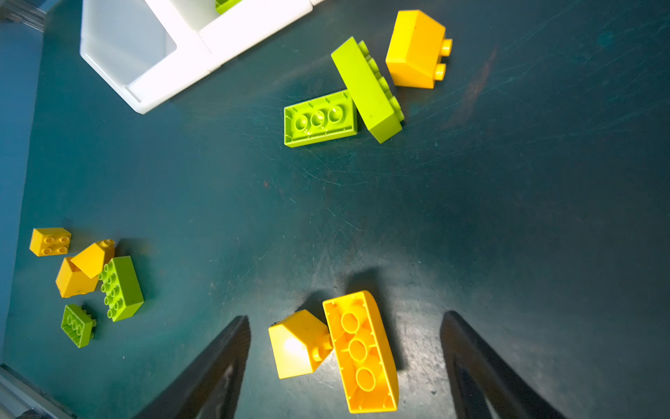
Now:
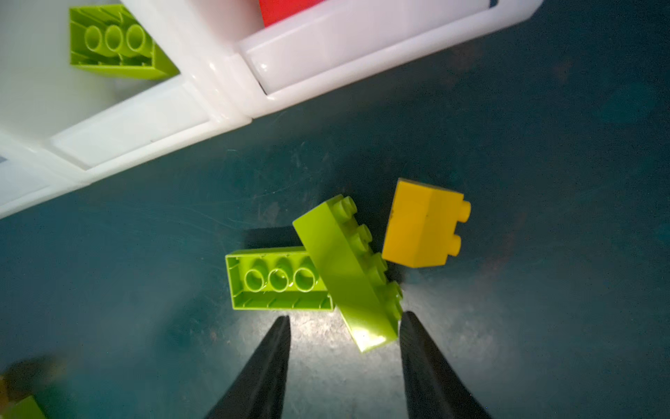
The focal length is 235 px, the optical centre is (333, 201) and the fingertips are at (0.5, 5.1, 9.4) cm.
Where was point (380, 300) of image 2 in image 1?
[386, 96]
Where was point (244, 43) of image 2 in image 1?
out of view
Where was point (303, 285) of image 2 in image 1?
[334, 119]
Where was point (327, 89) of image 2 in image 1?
out of view
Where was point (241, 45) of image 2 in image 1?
out of view
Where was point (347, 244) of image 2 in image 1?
[366, 63]
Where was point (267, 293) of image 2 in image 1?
[309, 130]
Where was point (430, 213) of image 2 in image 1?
[417, 26]
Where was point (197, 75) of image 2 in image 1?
out of view
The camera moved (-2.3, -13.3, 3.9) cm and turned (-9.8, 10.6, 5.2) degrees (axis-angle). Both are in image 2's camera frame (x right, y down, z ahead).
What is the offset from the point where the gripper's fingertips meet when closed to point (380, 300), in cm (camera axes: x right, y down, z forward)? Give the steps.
Match in image 1: (386, 96)
Lens distortion: small
With the camera's turn undone = (386, 96) rotated by (9.8, -10.6, -5.2) degrees = (332, 43)
Parallax in y = 43 - 300 = -257 px
Pixels from centre = 43 - 201 = -158 px
Depth = (focal length * move down - pixels from centre * move ahead) / parallax = (235 * (-13.3) - (-158) * 3.9) / (-257) = (-3125.5 - (-616.2)) / (-257) = -2509.3 / (-257) = 9.8 cm
Right of the camera ~ 2.0 cm
Down from the camera ~ 3.8 cm
Offset = (right, down, depth) - fingertips = (2.0, 3.8, 9.8) - (0.5, 5.1, 9.4) = (1.5, -1.3, 0.4) cm
Would the fingertips close on that exact spot? maybe
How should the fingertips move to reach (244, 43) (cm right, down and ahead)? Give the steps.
Match in image 1: out of view, so can't triangulate
Depth by eye ~ 9.1 cm
Right of the camera ~ -3.5 cm
Down from the camera ~ -5.7 cm
Offset = (right, down, depth) - fingertips = (-3.5, -5.7, 9.1) - (0.5, 5.1, 9.4) = (-4.0, -10.8, -0.3) cm
Would the fingertips close on that exact spot? no
